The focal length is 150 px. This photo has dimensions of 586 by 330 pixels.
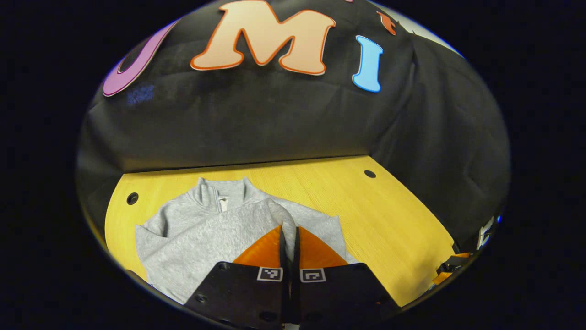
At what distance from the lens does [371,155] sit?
2.246 feet

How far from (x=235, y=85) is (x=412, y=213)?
0.704 meters

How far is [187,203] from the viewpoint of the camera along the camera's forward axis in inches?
10.46

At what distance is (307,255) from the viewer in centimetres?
8.7

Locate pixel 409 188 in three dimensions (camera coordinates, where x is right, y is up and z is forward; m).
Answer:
(0.668, -0.136, 0.645)

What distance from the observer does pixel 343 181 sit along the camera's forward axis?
1.541ft

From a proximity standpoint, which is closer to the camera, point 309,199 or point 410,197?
point 309,199

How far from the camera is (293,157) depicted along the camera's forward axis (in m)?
0.491

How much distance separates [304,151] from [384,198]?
0.341 m

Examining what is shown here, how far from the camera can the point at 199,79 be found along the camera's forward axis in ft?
0.712

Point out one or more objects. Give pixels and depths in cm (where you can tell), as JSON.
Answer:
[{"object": "yellow table", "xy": [389, 220], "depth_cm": 34.5}, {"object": "grey zip-neck sweatshirt", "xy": [201, 233]}, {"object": "sleeve", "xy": [279, 213]}]

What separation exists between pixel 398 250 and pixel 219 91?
25.12 inches

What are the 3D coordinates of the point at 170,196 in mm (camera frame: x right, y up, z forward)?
(-331, -88, 282)

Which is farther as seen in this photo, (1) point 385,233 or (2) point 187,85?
(1) point 385,233

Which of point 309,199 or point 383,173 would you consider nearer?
point 309,199

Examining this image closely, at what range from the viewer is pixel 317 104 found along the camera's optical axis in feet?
1.268

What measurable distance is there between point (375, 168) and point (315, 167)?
30.5 centimetres

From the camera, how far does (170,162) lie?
0.322 m
